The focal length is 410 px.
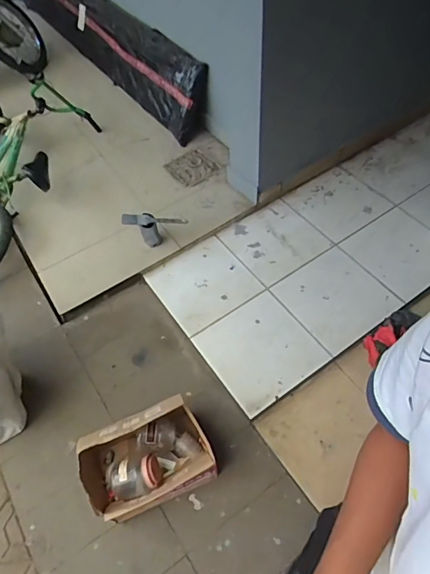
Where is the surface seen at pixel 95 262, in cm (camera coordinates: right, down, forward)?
(-57.7, -12.0, 200.6)

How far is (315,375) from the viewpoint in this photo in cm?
160.3

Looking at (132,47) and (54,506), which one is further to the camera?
(132,47)

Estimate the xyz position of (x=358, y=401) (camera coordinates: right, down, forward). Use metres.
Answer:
(0.527, 0.420, 1.522)

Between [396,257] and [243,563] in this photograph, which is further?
[396,257]

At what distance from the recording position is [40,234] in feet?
7.574

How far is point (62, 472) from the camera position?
4.825ft

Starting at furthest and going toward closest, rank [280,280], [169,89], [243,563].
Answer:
[169,89]
[280,280]
[243,563]

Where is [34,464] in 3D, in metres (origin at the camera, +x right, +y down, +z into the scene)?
(-0.654, 0.641, 1.500)

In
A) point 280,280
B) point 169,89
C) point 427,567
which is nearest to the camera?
point 427,567

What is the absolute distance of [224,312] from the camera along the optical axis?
5.829ft

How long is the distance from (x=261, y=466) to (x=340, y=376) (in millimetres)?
452

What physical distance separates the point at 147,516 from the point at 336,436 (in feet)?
2.287

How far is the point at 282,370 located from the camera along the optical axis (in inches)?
63.38

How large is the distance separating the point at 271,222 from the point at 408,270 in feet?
2.157

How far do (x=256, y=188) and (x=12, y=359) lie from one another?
52.24 inches

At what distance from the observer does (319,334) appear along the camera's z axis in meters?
1.680

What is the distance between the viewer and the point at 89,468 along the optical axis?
1.346 metres

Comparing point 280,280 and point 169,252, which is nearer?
point 280,280

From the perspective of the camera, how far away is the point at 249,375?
1.605 meters

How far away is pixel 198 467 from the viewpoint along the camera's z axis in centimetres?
130.5

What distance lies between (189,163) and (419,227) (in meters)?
1.244

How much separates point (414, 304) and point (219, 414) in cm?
90.1
